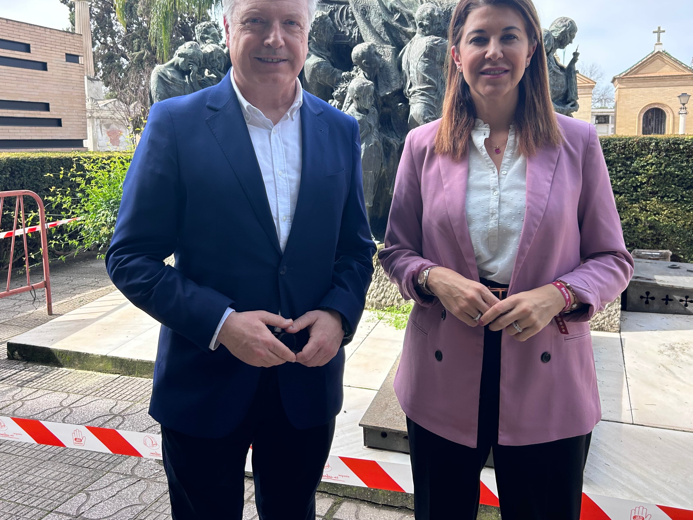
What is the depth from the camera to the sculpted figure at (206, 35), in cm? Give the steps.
Opposite edges: (195, 33), (221, 33)
Actual size parallel to the image plane ≈ 28.9 cm
Apparent size = 221 - 195 = 26 px
Focal length ≈ 560 px
Distance = focal length × actual size / apparent size = 560 × 28.9 / 26 = 622.5 cm
